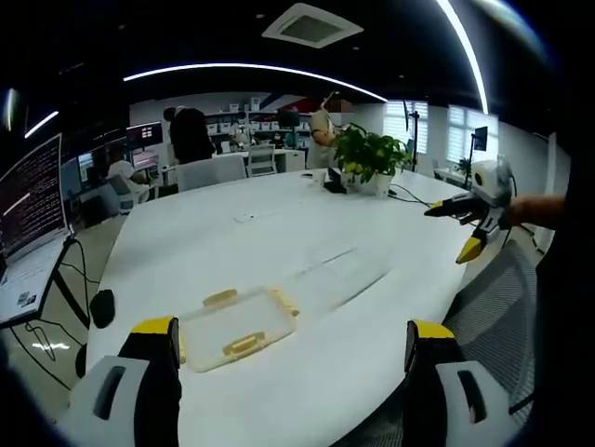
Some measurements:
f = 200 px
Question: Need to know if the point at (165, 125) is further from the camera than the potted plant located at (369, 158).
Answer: yes

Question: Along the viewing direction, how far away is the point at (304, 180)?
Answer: 111.3cm

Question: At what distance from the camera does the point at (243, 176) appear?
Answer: 120.9cm

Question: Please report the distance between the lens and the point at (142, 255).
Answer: 41.9cm

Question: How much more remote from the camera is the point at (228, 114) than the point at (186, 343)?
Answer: 451.4cm

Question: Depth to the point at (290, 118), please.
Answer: 396.4cm

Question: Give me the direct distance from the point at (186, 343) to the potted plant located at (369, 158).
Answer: 88.8cm

